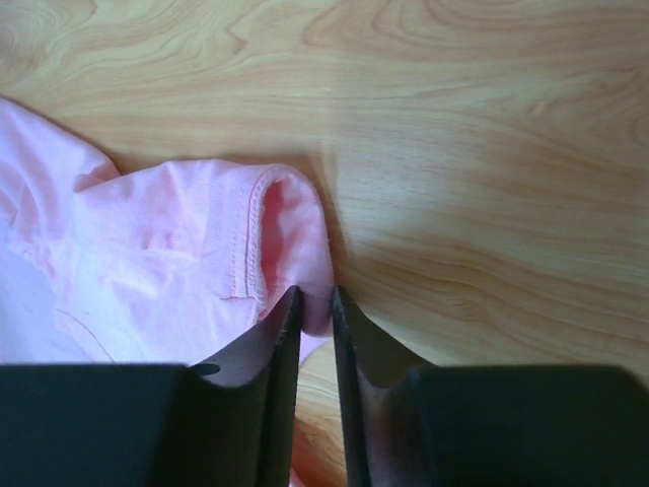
depth to the pink cloth located at [152, 233]	0.19 m.
depth of the spot at pixel [280, 267]	0.15 m.
3D dist the spot at pixel [435, 122] to the pink cloth located at [152, 233]	0.14 m.
Euclidean the spot at pixel [27, 272]–the spot at pixel [389, 288]	0.33 m.
the spot at pixel [389, 288]/the spot at pixel [20, 269] closer to camera	The spot at pixel [389, 288].
distance the spot at pixel [280, 267] to the spot at pixel [280, 110]	0.06 m.
the spot at pixel [27, 272] observed depth	0.33 m.
sensor-to-spot at pixel [435, 122] distance	0.11 m.
